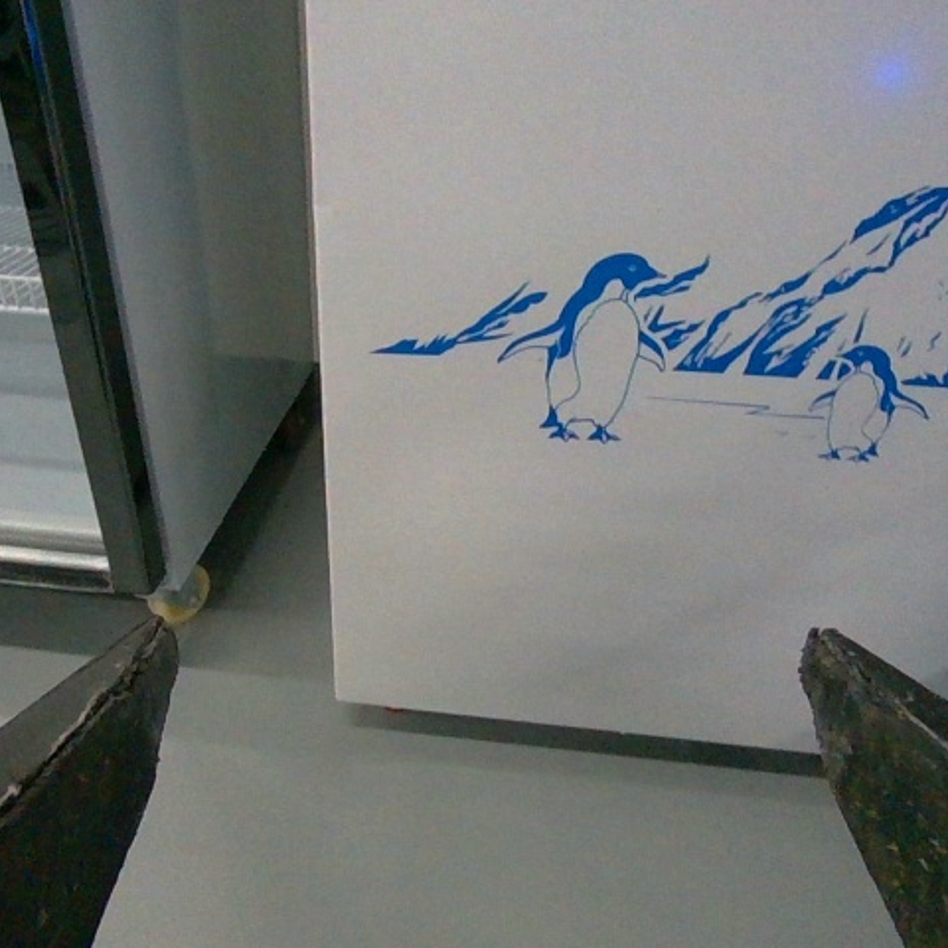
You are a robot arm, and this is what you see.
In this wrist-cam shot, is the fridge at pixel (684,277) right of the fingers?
Yes
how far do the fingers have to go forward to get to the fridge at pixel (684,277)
~35.9 centimetres
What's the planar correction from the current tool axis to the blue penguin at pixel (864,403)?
Right 25.4 centimetres, then down 11.9 centimetres
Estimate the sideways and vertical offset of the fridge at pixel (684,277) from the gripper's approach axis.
Right 14.0 centimetres, then down 4.9 centimetres
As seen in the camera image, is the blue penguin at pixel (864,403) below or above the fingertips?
Above
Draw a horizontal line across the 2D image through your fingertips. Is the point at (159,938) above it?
No
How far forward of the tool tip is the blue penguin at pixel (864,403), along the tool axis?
~34.4 centimetres
